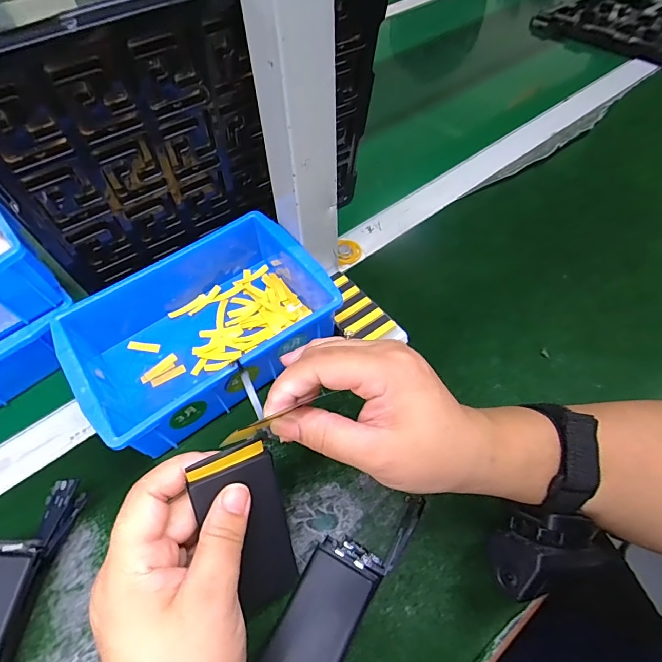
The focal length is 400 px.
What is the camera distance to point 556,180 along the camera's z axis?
1.528 ft

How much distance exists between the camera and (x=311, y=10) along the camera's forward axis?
22.3cm

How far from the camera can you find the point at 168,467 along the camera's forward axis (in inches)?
7.74

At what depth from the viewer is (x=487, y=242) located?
0.428 metres

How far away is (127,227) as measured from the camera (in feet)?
1.064

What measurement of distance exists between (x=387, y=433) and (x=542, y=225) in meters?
0.366

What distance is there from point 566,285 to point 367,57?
27.6cm

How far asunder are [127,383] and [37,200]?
15.5 cm

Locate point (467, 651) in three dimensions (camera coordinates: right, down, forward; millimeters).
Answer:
(83, 194, 245)

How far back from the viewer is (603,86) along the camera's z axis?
590mm

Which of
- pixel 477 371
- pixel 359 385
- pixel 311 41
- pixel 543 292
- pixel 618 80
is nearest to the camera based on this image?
pixel 359 385

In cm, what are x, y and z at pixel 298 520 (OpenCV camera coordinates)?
(-2.3, 13.6, 29.0)

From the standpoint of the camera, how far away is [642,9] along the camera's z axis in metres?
0.703

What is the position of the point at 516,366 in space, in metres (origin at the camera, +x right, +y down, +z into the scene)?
(0.160, 0.031, 0.349)

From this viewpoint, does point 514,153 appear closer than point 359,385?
No

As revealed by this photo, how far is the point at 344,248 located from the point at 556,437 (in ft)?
0.897

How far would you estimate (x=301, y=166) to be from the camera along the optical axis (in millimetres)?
291

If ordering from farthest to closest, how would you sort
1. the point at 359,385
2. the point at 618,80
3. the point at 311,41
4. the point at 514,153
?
the point at 618,80 > the point at 514,153 > the point at 311,41 > the point at 359,385

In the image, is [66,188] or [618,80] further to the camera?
[618,80]

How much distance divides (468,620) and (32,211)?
0.387 meters

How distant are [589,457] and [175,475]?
0.214 metres

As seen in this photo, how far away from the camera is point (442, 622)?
0.835 ft
